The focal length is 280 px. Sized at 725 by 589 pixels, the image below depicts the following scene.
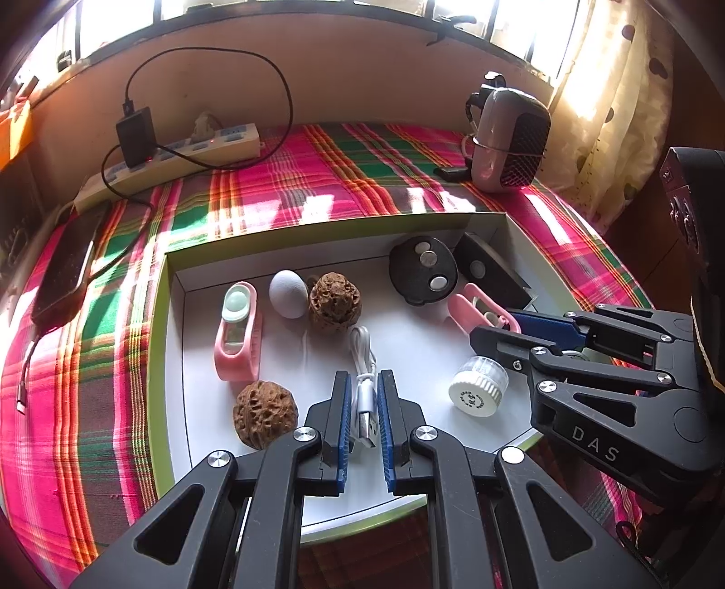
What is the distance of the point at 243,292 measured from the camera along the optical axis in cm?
13.3

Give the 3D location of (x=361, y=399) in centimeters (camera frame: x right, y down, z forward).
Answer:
(0.0, 3.9, 11.4)

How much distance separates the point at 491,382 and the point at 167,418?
0.145 meters

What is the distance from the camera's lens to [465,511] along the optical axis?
0.156ft

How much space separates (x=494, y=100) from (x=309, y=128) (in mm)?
267

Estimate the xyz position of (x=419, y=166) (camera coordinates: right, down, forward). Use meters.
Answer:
(0.069, -0.173, 0.305)

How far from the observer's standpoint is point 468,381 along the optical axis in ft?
0.386

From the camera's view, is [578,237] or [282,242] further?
[578,237]

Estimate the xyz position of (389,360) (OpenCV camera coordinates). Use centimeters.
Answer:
(1.4, 2.8, 14.6)

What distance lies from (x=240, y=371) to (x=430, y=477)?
9.1cm

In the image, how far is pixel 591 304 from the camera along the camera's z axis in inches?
7.92

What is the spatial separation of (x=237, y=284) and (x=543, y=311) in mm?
205

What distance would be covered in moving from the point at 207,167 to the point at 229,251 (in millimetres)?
182

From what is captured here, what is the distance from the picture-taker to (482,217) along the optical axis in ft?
0.622

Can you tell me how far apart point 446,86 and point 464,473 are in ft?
1.843

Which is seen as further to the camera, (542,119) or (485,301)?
(542,119)

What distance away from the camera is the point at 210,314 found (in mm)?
147

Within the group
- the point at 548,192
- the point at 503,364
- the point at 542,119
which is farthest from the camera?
the point at 548,192

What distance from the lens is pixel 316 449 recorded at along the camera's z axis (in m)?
0.076

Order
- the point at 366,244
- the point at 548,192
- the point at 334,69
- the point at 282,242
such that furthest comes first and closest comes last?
1. the point at 548,192
2. the point at 334,69
3. the point at 366,244
4. the point at 282,242

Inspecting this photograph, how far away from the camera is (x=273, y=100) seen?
31.5 centimetres

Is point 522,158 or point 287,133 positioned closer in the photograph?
point 522,158

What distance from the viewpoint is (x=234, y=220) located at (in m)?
0.199
